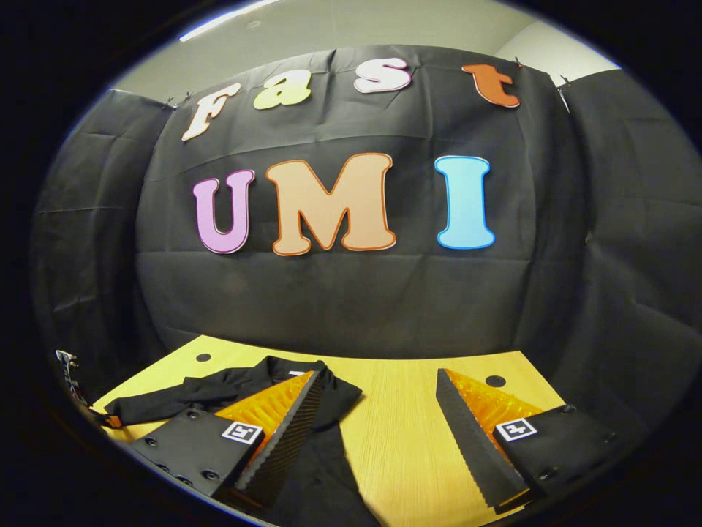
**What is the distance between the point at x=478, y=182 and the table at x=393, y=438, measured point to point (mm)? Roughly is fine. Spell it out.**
Seven hundred ten millimetres.

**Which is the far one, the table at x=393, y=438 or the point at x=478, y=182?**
The point at x=478, y=182.

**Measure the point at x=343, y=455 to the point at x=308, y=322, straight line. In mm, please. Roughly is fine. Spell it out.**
Four hundred sixty-four millimetres.

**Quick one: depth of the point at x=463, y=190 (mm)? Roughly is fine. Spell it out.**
Five hundred seventy-six millimetres.

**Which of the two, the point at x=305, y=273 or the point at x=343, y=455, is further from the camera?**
The point at x=305, y=273.

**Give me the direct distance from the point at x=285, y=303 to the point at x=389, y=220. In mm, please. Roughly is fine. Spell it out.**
Four hundred millimetres.

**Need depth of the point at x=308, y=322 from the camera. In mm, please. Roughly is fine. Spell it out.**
Six hundred eighty-eight millimetres.

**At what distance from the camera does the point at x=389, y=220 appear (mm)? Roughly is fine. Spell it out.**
Six hundred eighteen millimetres.

